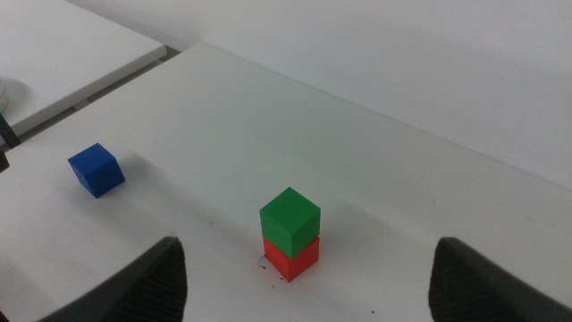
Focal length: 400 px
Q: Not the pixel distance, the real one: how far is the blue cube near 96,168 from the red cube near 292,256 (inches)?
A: around 12.2 in
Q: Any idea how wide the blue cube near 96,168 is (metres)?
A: around 0.058 m
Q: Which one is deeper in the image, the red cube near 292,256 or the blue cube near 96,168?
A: the blue cube
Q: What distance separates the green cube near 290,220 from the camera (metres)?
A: around 0.440 m
